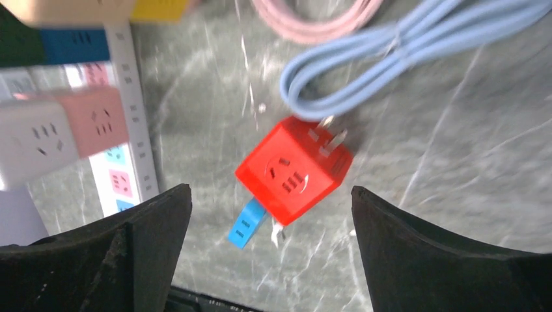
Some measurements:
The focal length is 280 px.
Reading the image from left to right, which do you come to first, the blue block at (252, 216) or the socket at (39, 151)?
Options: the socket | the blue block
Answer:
the socket
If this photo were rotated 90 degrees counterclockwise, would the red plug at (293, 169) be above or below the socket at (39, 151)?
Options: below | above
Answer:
above
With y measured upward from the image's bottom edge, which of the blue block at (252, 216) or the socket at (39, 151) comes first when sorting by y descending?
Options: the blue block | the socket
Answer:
the socket
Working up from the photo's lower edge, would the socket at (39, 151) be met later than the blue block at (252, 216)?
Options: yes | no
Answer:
yes
